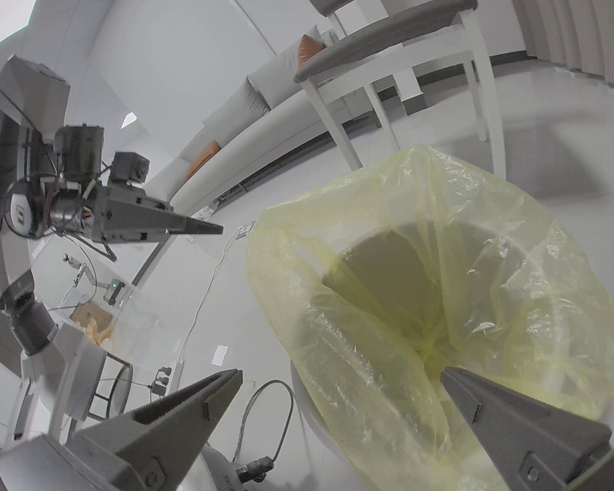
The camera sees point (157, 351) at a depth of 96.8 cm.
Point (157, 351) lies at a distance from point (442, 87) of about 247.7 cm.
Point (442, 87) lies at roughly 120.4 cm from the camera.
